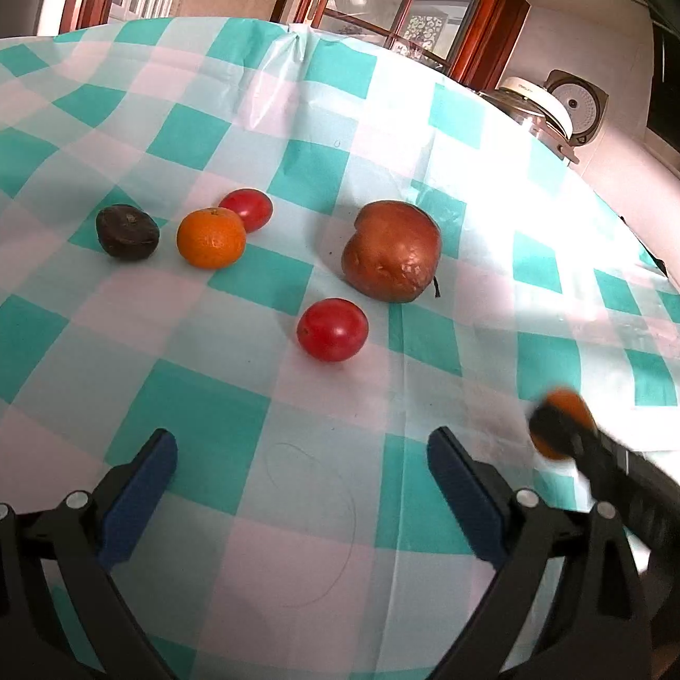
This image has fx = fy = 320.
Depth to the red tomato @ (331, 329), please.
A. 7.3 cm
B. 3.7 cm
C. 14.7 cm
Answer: C. 14.7 cm
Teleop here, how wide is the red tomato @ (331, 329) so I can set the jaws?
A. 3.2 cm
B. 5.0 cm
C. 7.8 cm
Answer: A. 3.2 cm
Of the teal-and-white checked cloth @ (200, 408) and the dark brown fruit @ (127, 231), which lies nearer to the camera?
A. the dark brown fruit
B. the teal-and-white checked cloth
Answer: B. the teal-and-white checked cloth
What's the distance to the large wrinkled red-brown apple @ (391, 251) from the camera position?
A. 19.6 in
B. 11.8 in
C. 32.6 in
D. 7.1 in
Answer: D. 7.1 in
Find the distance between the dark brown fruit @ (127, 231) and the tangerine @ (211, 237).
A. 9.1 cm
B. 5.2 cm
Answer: B. 5.2 cm
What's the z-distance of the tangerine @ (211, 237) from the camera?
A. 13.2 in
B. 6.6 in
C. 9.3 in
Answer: B. 6.6 in
